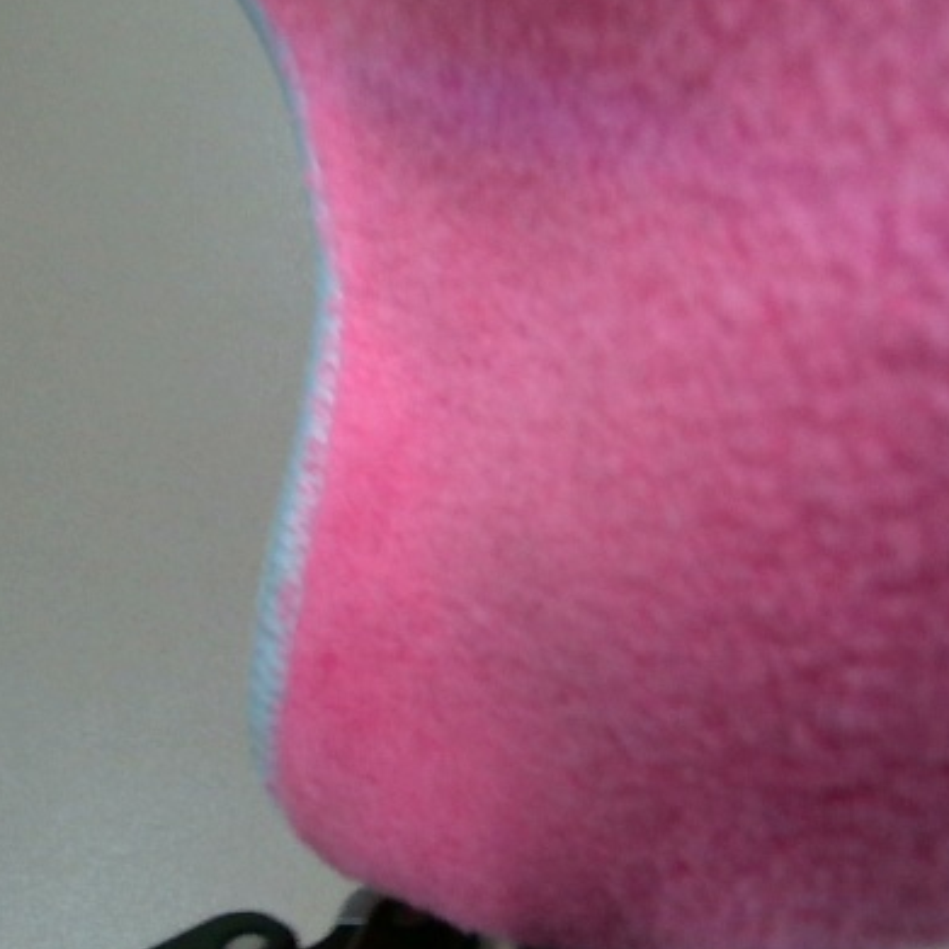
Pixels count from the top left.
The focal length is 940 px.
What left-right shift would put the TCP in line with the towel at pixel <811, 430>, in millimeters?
Should be 27 mm to the right.
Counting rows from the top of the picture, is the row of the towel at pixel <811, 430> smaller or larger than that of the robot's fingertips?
The row number is smaller for the towel at pixel <811, 430>.
